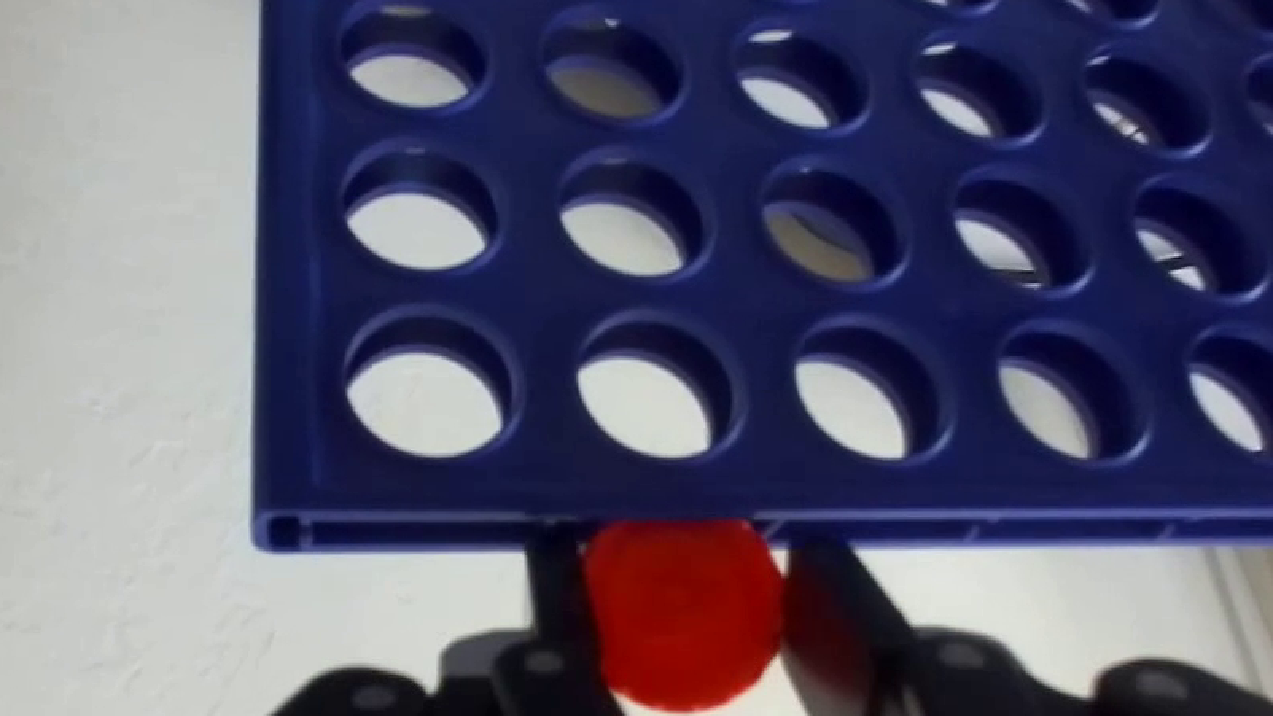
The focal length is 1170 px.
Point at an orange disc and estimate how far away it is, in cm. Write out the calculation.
Position in the image: (683, 578)
Endpoints: (682, 524), (686, 710)
Span in pixels = sqrt((686 - 682)^2 + (710 - 524)^2) = 186 px
True span ≈ 2.6 cm
Distance = focal length * true span / span in pixels = 1170 * 2.6 / 186 = 16.4 cm
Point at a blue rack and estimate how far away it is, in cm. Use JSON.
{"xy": [1149, 73], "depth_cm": 22.6}
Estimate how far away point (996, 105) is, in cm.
22.1
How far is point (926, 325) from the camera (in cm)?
18.9
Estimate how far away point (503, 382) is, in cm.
18.0
